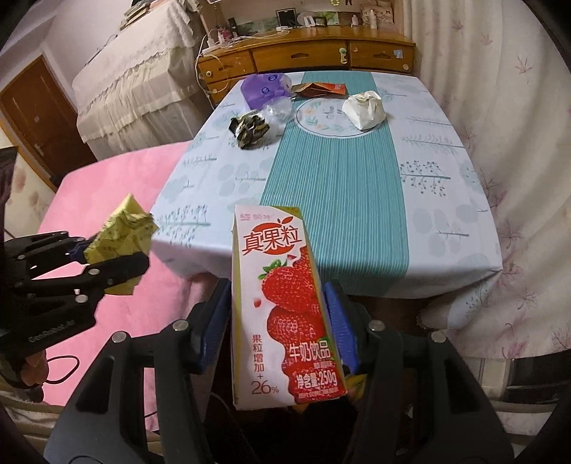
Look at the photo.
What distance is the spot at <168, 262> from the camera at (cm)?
roughly 42.6 centimeters

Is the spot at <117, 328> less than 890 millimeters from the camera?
yep

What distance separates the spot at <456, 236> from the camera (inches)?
roughly 9.8 inches

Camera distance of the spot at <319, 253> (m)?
roughly 0.289 meters

